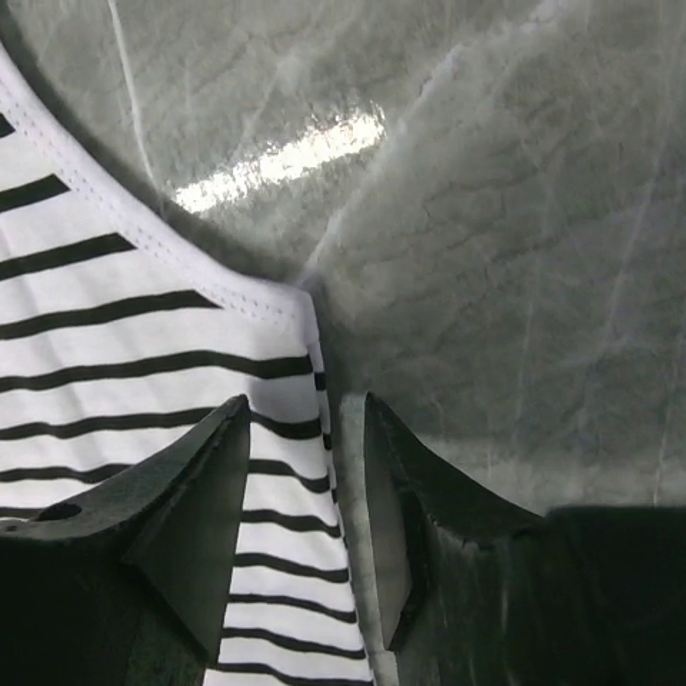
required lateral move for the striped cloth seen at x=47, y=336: left
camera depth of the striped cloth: 17.7 cm
